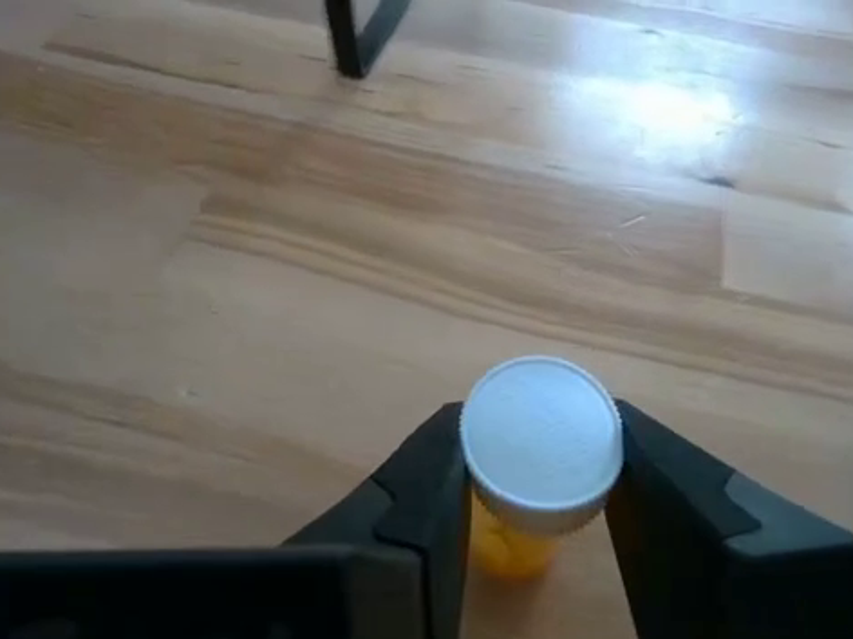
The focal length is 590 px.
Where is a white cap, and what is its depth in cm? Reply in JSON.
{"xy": [543, 443], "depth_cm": 9.0}
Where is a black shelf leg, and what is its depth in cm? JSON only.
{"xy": [355, 38], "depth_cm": 21.9}
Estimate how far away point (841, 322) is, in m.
0.183
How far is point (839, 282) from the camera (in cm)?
19.1
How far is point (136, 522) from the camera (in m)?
0.140
